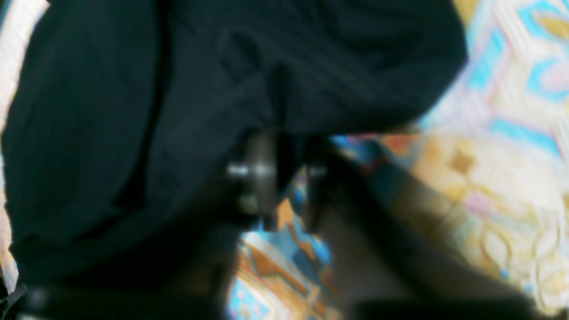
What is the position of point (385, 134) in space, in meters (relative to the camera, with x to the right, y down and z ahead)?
(0.037, -0.009, 0.090)

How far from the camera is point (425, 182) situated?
9.0cm

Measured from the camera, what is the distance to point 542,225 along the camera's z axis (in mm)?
75

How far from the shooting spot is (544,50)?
0.235 ft

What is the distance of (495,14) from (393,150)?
0.053m

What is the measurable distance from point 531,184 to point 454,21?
0.059m

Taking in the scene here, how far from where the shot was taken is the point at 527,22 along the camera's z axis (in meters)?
0.073

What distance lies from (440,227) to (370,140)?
0.134 feet

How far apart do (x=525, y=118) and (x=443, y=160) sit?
2.5 centimetres

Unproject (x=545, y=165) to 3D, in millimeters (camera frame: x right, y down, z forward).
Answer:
(79, 2, 73)

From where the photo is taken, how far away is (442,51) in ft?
0.263

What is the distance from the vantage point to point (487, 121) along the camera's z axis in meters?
0.080

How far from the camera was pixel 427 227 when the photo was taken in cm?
9.1

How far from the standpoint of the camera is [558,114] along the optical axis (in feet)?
0.231

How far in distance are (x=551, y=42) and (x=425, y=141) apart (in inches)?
1.72

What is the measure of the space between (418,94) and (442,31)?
0.021m

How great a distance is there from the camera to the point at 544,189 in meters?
0.074

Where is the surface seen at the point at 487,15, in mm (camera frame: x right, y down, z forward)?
(66, -47, 78)
